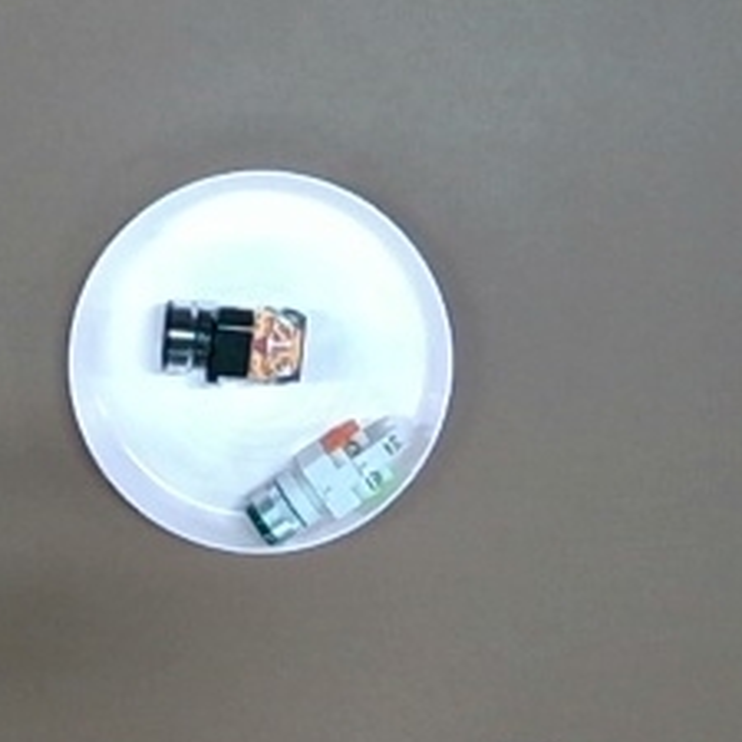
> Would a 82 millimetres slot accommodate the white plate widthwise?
No
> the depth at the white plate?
Depth: 630 millimetres.
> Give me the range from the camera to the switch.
603 millimetres.
